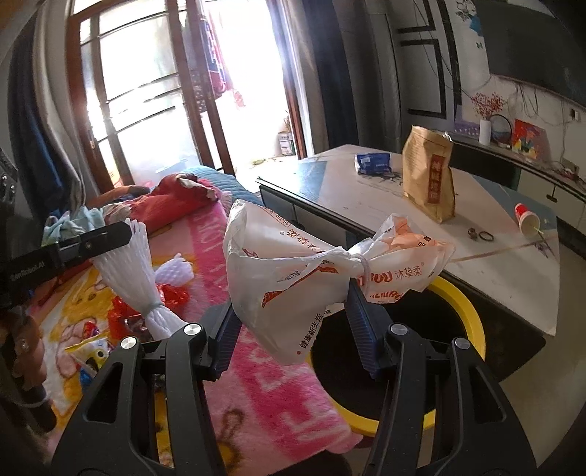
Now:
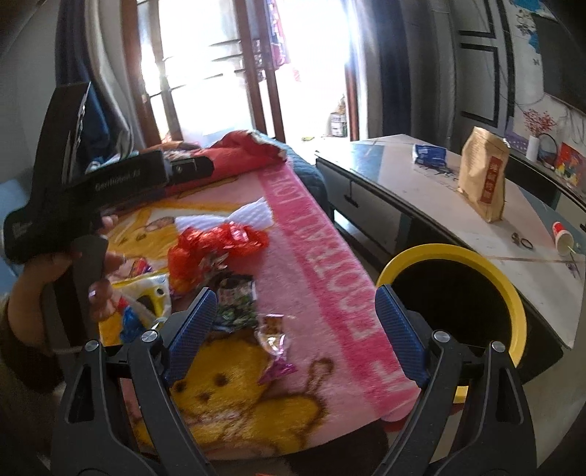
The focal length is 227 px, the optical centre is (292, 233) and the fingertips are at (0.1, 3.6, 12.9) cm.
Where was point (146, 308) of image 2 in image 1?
[93, 369]
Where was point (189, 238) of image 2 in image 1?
[120, 302]
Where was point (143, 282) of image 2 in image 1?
[87, 346]
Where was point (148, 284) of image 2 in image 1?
[90, 348]
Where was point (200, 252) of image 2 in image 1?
[129, 314]
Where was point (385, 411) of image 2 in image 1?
[298, 457]
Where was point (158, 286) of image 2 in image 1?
[98, 349]
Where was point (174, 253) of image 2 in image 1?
[111, 316]
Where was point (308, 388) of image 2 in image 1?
[223, 436]
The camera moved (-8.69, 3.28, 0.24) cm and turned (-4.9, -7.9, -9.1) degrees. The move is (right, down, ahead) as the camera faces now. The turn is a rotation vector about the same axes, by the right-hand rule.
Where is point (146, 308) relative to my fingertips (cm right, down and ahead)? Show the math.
Match in image 1: (93, 369)
Lens distortion: too large to triangulate
Depth ~ 20.1 cm
Right of the camera ~ -16.1 cm
Down from the camera ~ 8.3 cm
From the fingertips = (right, down, depth) - fingertips = (-16.1, 8.3, 20.1) - (0.1, 3.6, 12.9) = (-16.2, 4.7, 7.2) cm
Between the fingers? no
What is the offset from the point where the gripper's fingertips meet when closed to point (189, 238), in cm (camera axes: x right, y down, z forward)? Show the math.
Match in image 1: (120, 302)
Lens distortion: too large to triangulate
Depth ~ 28.8 cm
Right of the camera ~ -14.2 cm
Down from the camera ~ 0.7 cm
From the fingertips = (right, down, depth) - fingertips = (-14.2, 0.7, 28.8) - (0.1, 3.6, 12.9) = (-14.3, -2.9, 15.9) cm
Between the fingers? no
